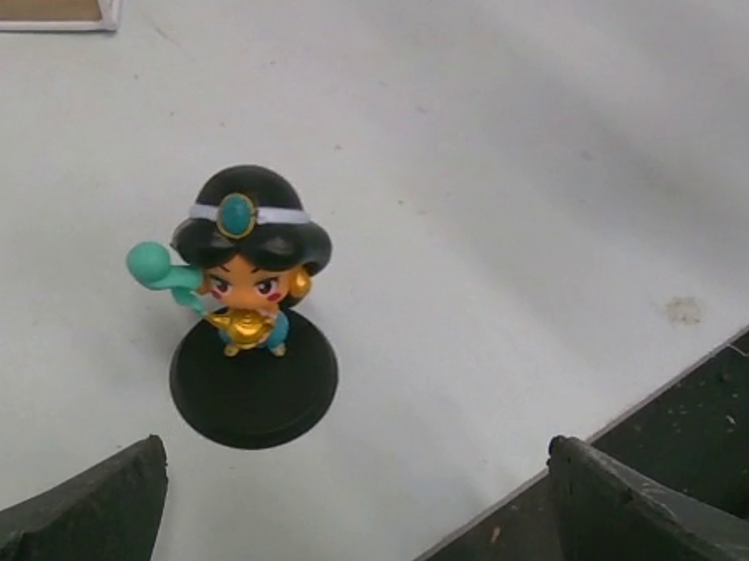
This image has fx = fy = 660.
Measured sideways from the fingers, the position of the dark-haired figurine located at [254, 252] is 0.022 m left.
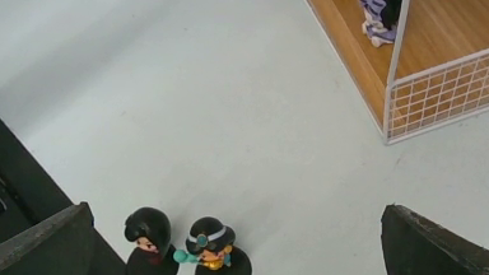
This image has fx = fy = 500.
Measured sideways from the fingers, the position of the dark-haired figurine located at [150, 264] is 0.072 m left.
